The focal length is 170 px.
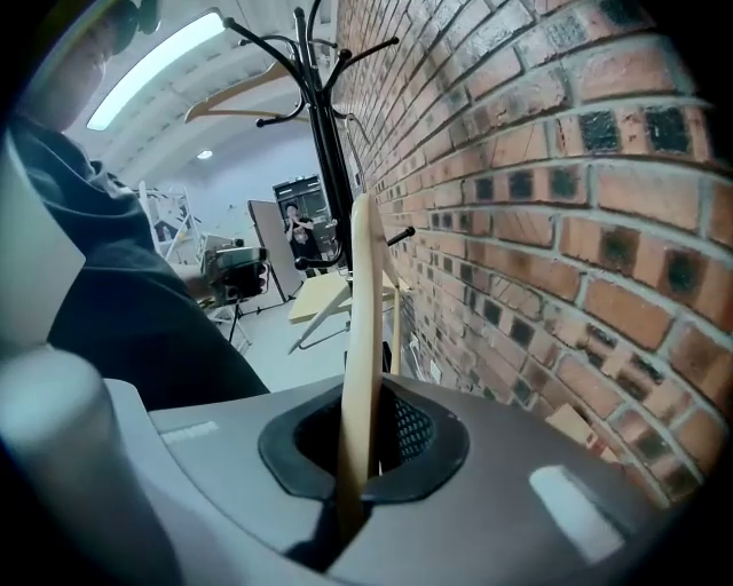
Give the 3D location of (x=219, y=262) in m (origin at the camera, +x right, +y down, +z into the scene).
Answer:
(-0.278, -0.053, 0.262)

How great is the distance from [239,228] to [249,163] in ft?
11.056

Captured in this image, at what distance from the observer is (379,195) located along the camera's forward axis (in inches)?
34.84

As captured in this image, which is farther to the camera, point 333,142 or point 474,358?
point 474,358

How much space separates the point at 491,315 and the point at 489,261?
0.385 feet

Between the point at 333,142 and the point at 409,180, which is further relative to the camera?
the point at 409,180

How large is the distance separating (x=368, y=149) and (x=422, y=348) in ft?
3.756

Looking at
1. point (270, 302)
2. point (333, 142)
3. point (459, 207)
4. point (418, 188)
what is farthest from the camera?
point (270, 302)

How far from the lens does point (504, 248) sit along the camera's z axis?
0.250m

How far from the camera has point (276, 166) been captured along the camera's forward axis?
390.5 cm

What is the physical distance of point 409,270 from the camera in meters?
0.778

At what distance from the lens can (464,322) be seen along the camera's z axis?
43.8 cm

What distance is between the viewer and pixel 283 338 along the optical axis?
6.302ft

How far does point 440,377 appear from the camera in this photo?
702 mm

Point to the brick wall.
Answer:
(550, 171)

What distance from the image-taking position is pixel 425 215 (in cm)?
49.4

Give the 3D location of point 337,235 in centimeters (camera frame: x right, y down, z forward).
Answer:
(-6.2, -11.2, 33.4)

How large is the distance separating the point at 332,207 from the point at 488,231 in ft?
0.985
